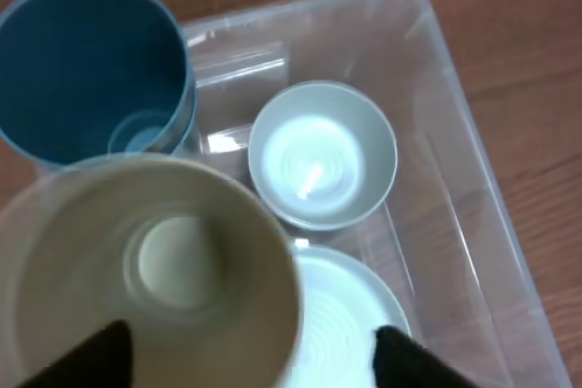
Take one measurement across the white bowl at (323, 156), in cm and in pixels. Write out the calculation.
Physical size: about 12.0 cm
Edge pixels: (248, 156), (397, 156)
Apparent size = 397 - 248 = 149 px
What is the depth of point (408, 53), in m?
0.278
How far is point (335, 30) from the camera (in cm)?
27.4
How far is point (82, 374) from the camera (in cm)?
6.8
